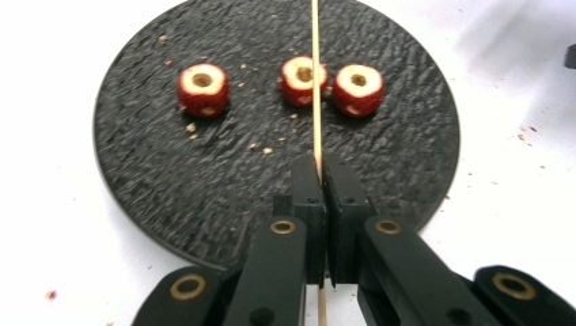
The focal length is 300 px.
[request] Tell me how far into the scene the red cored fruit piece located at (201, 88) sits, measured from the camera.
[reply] approximately 16.2 centimetres
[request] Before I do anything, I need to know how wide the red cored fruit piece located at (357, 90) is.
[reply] approximately 3.0 centimetres
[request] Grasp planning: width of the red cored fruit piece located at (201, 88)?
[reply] approximately 2.7 centimetres
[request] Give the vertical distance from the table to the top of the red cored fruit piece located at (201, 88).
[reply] approximately 3.0 centimetres
